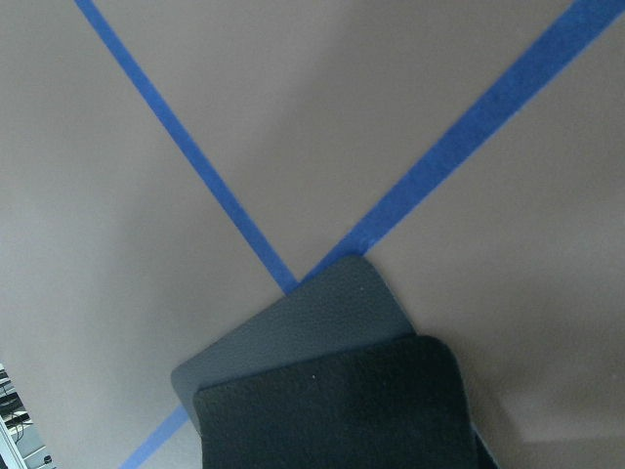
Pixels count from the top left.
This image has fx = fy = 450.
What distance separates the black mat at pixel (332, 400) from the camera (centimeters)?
18.2

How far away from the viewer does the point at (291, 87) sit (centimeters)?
16.6

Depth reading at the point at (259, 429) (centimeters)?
21.2

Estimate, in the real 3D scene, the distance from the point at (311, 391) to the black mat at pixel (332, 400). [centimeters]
1.1

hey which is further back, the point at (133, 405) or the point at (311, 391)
point at (133, 405)

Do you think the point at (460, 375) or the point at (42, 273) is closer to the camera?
point at (460, 375)

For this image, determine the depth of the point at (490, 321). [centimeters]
14.0

